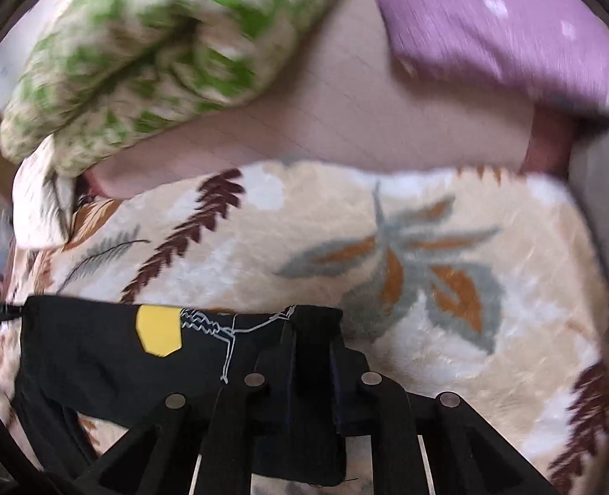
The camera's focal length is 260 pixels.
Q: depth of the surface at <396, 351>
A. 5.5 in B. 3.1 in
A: A
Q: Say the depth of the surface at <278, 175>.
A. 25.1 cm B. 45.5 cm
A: A
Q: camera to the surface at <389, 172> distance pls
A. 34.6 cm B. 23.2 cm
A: B
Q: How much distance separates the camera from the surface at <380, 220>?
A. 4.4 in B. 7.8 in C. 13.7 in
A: B
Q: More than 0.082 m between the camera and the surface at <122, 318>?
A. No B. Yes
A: B
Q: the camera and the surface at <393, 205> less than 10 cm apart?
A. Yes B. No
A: B
